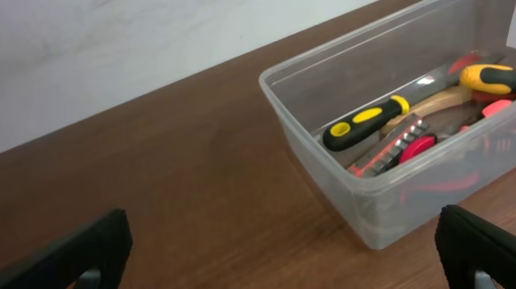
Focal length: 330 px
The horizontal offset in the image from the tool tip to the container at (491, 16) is 25.5 centimetres right.
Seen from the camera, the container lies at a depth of 40.1 centimetres.
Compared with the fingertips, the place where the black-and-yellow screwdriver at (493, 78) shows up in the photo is higher.
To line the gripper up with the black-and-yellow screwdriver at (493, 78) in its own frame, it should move 21.6 centimetres right and 4.7 centimetres down.
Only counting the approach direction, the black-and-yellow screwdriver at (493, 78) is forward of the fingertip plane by 24.5 centimetres.
